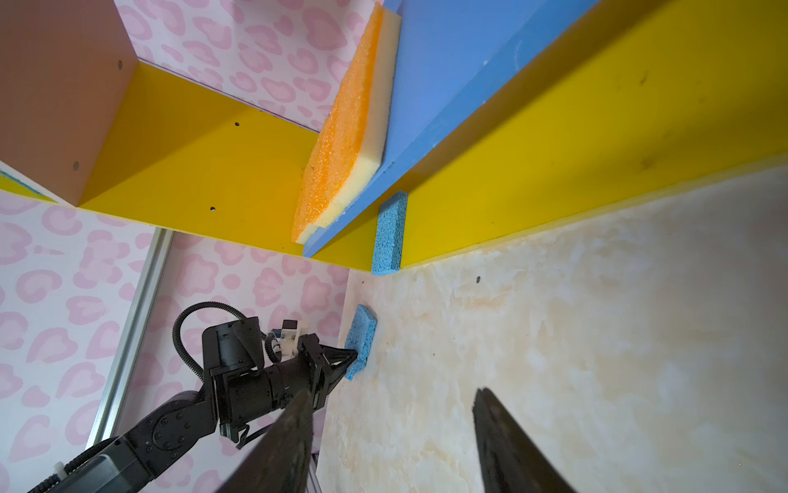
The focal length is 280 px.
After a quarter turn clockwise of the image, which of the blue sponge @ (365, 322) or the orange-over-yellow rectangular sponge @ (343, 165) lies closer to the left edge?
The blue sponge

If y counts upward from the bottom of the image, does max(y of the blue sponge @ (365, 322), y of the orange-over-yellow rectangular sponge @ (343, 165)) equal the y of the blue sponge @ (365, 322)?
No

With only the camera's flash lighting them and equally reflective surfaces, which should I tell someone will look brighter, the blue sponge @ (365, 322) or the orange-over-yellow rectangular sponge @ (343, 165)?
The orange-over-yellow rectangular sponge

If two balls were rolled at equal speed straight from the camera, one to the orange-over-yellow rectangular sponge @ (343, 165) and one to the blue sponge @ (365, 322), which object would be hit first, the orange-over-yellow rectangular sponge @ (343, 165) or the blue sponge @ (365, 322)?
The orange-over-yellow rectangular sponge

